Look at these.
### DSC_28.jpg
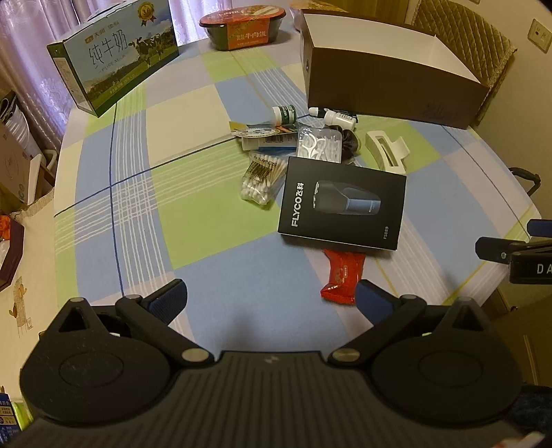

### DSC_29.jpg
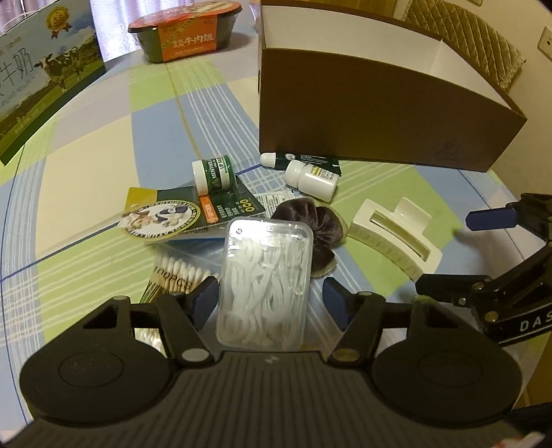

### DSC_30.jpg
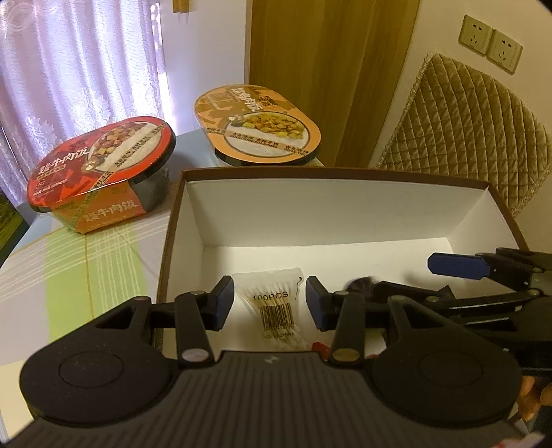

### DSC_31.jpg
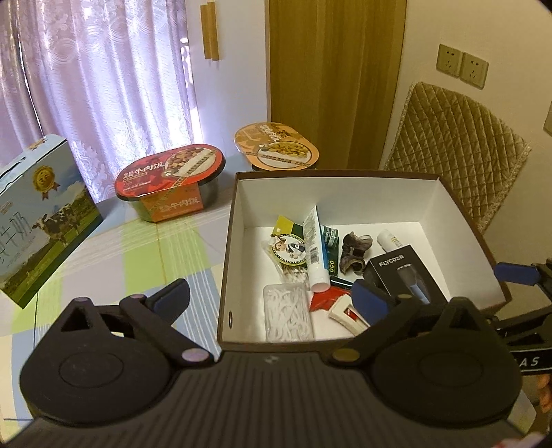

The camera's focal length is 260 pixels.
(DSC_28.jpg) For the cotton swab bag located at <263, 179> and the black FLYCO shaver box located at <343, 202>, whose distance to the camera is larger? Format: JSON {"value": "cotton swab bag"}
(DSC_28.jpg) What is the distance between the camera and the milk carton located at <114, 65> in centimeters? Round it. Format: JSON {"value_cm": 39}
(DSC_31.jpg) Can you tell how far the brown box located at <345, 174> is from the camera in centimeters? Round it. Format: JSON {"value_cm": 37}
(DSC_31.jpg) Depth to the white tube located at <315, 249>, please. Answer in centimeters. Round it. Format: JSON {"value_cm": 35}
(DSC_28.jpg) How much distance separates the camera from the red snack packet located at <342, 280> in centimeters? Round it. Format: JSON {"value_cm": 23}
